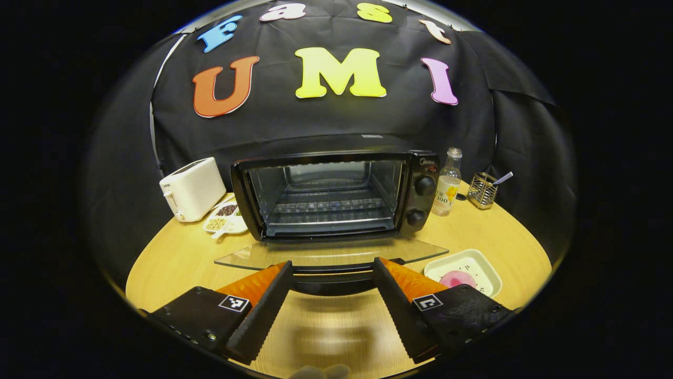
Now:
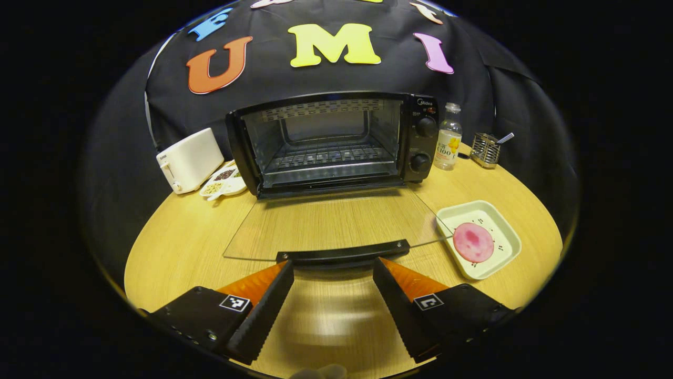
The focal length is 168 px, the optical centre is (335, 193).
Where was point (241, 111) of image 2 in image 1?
[245, 165]
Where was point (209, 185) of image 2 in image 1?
[212, 219]
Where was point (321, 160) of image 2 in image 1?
[322, 208]
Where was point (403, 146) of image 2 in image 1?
[401, 203]
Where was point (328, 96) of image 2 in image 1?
[333, 157]
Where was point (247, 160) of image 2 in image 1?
[251, 211]
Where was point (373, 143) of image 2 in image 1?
[372, 188]
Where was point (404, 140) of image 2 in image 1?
[403, 198]
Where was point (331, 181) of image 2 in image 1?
[331, 234]
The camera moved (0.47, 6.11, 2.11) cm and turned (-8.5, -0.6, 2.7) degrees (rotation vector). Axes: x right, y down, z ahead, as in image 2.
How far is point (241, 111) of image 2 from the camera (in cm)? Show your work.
Same point in image 1: (245, 165)
Lens distortion: too large to triangulate
Estimated depth ≈ 18.9 cm
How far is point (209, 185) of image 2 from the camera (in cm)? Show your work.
Same point in image 1: (212, 219)
Lens distortion: too large to triangulate
Estimated depth ≈ 34.6 cm
